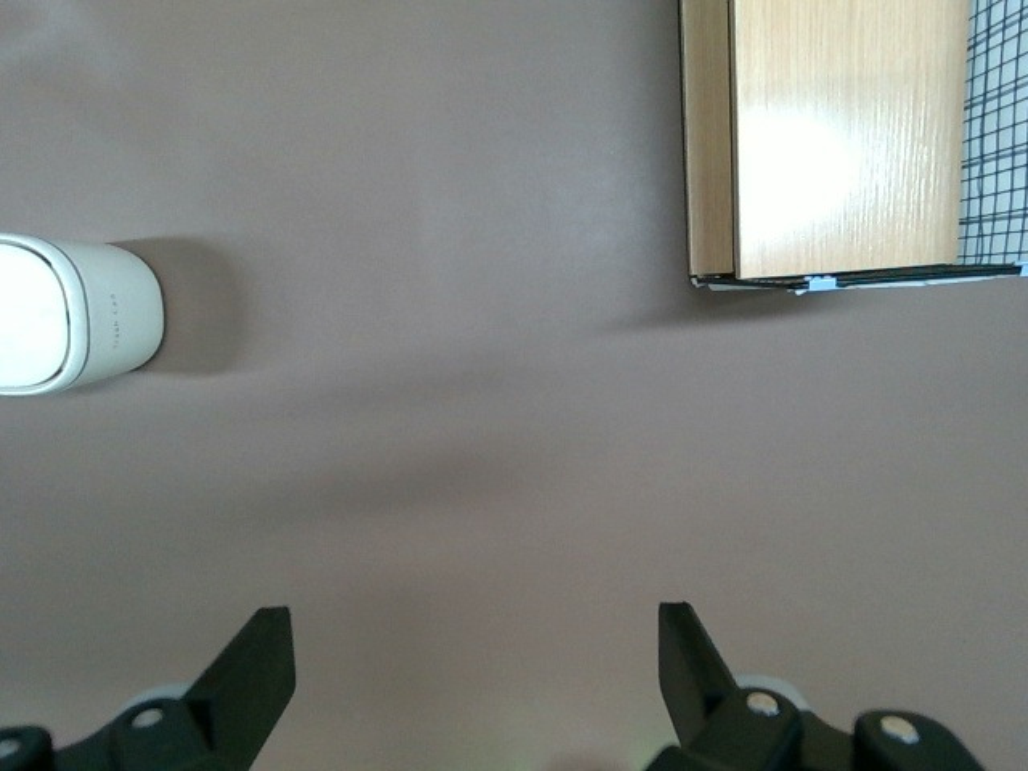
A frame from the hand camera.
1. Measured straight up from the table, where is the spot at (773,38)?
144 millimeters
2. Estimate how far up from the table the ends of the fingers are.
471 millimeters
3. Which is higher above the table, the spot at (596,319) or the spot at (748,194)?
The spot at (748,194)
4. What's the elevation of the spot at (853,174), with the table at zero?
148 millimeters
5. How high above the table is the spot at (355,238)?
0 millimeters
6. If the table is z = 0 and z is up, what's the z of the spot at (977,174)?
132 millimeters
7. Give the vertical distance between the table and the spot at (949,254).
145 millimeters
